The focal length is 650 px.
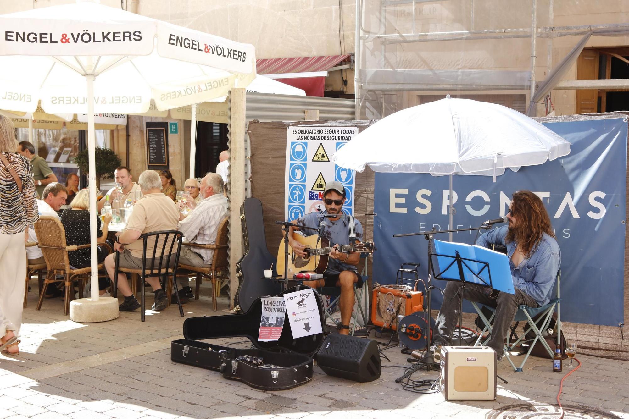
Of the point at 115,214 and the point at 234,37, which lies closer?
the point at 115,214

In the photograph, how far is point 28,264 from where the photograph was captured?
719 centimetres

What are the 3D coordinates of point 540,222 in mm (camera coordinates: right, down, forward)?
(1861, 109, 5371)

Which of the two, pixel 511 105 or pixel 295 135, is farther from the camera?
pixel 511 105

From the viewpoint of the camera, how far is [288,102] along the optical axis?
26.4 ft

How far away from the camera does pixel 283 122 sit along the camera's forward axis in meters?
7.35

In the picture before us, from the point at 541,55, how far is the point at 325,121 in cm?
351

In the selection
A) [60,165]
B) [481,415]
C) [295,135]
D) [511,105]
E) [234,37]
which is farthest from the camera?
[60,165]

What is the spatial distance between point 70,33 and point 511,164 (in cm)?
377

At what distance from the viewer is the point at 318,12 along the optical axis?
12.0m

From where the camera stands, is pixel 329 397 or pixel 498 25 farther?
pixel 498 25

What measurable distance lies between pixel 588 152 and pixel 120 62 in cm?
475

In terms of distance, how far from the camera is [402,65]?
938 cm

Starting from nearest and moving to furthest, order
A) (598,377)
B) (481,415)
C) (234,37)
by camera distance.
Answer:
(481,415)
(598,377)
(234,37)

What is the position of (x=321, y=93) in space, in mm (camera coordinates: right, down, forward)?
(125, -1961, 10992)

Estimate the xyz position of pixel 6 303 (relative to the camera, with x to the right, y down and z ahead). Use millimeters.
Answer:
(-2622, 798, 5551)

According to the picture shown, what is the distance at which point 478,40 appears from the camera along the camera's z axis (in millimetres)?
8984

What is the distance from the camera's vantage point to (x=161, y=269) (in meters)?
6.96

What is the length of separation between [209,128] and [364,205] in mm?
7793

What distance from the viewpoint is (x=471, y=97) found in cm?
927

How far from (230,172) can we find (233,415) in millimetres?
3563

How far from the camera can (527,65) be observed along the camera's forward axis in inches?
345

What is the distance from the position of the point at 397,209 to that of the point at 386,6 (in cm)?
403
